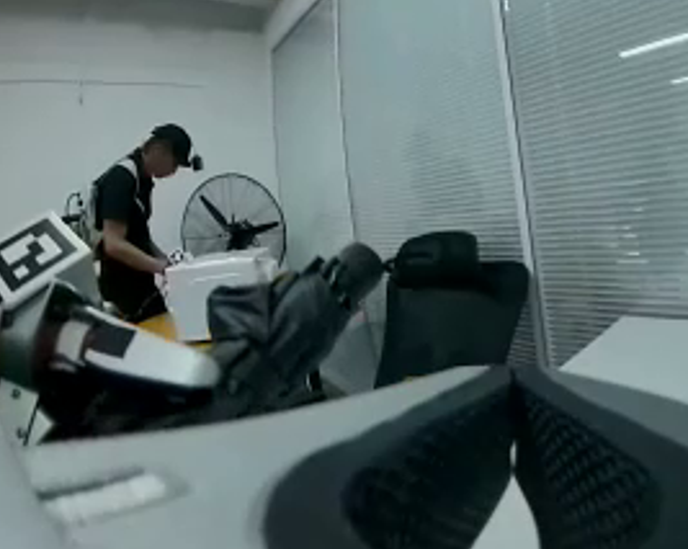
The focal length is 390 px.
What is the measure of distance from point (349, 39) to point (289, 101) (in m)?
0.90

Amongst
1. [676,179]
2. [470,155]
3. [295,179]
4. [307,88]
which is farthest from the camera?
[295,179]

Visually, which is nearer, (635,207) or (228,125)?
(635,207)

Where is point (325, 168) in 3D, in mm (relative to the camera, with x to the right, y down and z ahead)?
(-121, -586, 2253)

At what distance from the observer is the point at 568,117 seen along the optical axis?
2.828 feet

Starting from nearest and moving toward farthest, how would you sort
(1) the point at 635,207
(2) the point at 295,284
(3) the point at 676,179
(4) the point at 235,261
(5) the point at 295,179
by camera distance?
(2) the point at 295,284 → (3) the point at 676,179 → (1) the point at 635,207 → (4) the point at 235,261 → (5) the point at 295,179

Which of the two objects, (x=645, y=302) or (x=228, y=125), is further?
(x=228, y=125)

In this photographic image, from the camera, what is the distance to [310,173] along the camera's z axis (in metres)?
2.46

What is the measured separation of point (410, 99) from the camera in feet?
4.77

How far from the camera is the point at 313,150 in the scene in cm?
237.4

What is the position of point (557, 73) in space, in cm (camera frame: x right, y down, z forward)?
(55.4, -54.8, 85.3)

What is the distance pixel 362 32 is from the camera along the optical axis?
67.07 inches

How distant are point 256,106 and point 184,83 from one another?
1.887 feet

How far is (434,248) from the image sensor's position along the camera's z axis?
1.24m

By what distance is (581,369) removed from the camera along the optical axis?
674 millimetres

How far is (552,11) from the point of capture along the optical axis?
81.2 centimetres

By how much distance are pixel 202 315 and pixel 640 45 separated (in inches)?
60.89

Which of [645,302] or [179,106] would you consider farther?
[179,106]

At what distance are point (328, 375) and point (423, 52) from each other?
88.46 inches

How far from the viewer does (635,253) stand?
78.6 centimetres

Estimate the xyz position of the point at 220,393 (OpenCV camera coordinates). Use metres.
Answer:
(-0.074, 0.069, 0.247)

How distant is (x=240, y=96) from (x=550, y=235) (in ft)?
8.96

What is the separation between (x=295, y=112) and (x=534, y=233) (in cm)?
200.7
